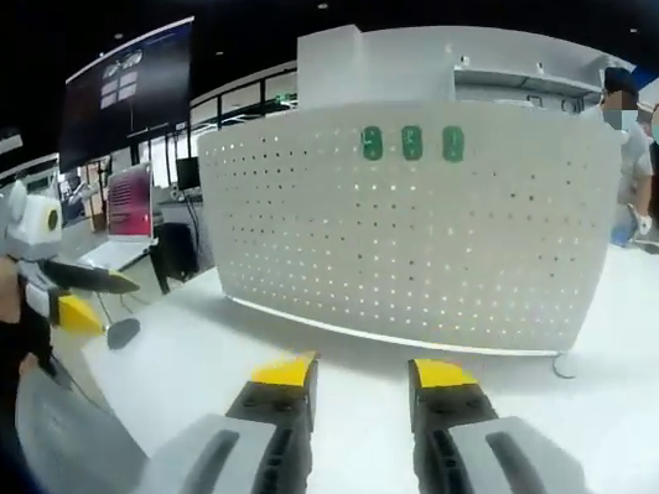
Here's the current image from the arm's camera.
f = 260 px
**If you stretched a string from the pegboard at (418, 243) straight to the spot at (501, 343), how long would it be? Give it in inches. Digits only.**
8.5

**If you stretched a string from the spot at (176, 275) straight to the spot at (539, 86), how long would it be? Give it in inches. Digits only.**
155.8

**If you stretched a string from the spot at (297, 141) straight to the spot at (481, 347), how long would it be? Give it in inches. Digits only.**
16.7

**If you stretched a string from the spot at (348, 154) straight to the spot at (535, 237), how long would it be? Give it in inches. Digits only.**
10.7

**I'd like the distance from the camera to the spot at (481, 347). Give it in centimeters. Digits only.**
34.3

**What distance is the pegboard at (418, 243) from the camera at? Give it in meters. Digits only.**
0.334

